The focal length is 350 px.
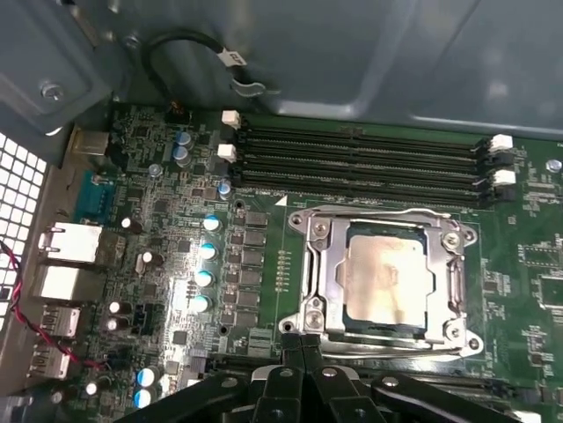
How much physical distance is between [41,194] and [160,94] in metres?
0.075

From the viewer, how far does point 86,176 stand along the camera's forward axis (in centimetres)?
18.4

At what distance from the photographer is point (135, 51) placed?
0.161m

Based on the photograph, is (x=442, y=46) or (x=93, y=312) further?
(x=93, y=312)

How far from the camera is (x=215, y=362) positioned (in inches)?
6.48

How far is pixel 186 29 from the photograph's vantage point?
0.152 meters

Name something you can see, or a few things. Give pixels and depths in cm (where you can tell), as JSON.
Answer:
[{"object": "black cable", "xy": [184, 36]}, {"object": "cpu cover", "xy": [321, 264], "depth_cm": 17.9}]

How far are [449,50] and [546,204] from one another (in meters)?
0.111

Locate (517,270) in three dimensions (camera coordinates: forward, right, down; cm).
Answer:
(18.5, 12.8, 3.0)

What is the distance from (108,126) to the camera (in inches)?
7.92

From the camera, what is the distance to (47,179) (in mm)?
158

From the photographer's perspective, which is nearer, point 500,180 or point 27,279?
point 27,279

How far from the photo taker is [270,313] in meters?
0.177

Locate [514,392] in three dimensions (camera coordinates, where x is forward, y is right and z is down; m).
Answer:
(0.156, 0.106, 0.080)

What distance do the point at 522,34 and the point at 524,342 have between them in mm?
144

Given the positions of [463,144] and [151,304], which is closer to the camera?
[151,304]

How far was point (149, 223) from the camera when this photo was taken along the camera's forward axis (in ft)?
0.620

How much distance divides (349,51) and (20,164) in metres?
0.150
